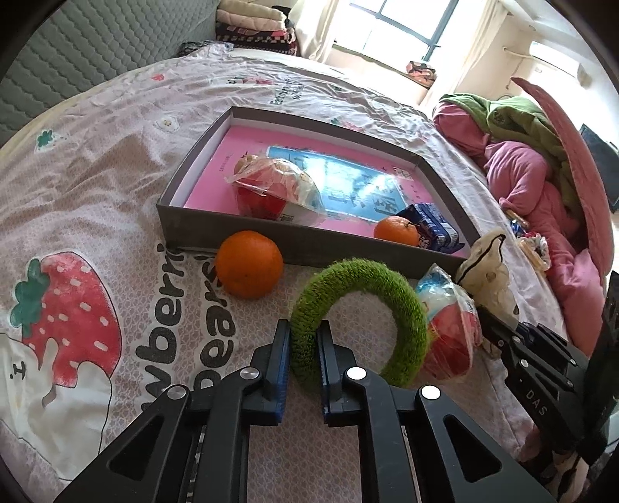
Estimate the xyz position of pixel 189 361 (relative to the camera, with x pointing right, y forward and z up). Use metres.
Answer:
(-0.061, 0.108, -0.051)

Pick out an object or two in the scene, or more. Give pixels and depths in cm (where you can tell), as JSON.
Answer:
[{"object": "green fuzzy ring", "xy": [359, 309]}, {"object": "larger orange", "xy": [249, 263], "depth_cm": 12.4}, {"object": "grey shallow box", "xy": [270, 236], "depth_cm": 14.4}]

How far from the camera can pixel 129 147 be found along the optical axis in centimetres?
18.2

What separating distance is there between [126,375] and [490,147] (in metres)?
1.005

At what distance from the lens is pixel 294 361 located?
111mm

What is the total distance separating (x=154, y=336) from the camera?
107 mm

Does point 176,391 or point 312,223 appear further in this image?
point 312,223

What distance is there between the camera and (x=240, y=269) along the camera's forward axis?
0.123 metres

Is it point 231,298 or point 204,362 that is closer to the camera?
point 204,362

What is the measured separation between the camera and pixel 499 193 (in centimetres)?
51.2

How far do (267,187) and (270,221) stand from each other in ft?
0.068

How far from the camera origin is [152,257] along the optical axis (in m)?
0.134

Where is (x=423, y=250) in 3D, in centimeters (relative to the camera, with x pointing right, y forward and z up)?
(8.8, 16.4, 1.1)

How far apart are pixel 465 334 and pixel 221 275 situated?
138 mm

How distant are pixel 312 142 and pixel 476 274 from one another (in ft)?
0.858

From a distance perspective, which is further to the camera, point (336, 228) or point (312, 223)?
point (336, 228)

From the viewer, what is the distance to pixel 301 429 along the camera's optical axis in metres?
0.106

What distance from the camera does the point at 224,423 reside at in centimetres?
5.3
